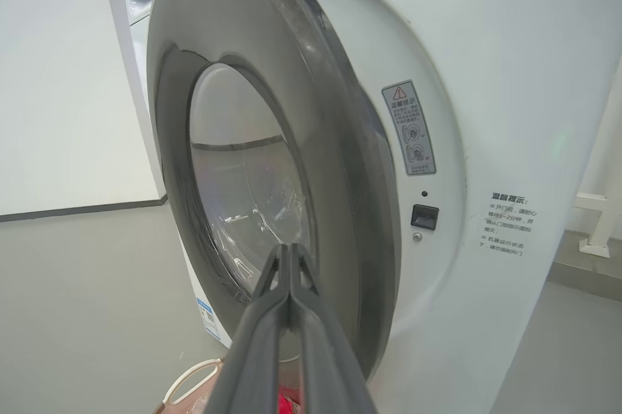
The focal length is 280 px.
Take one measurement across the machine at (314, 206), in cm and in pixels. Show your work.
True size: about 53.5 cm
Endpoints: (171, 206), (571, 206)
Size in pixels = 571 - 171 = 400 px
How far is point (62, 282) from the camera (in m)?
1.165
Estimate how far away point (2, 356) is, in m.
0.801
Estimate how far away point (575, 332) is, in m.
0.707
